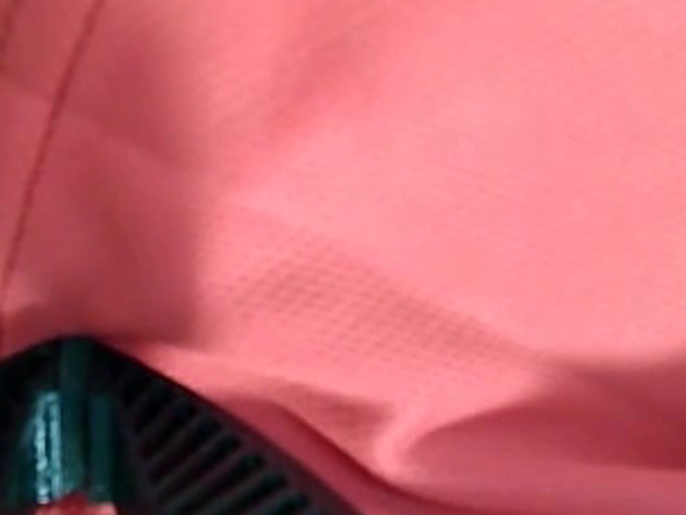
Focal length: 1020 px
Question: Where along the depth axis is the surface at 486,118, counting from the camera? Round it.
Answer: Close to 5 inches.

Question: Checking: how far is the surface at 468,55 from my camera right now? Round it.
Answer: Looks like 5 inches.

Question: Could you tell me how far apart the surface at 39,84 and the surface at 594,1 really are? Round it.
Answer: Approximately 3 inches.

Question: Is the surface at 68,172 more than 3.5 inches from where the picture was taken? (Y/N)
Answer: Y.

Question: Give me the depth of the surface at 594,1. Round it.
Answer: 5 inches, roughly.

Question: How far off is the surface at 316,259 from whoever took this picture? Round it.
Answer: Estimated at 5 inches.

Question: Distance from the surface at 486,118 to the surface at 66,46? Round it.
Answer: About 2 inches.

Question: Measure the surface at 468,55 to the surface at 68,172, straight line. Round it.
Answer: About 2 inches.

